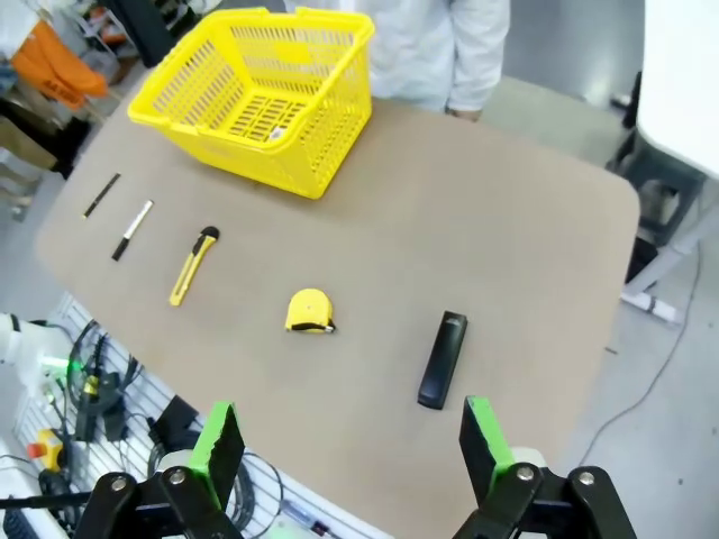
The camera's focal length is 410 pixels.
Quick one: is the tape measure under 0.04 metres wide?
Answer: No.
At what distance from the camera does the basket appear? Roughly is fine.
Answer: 0.74 metres.
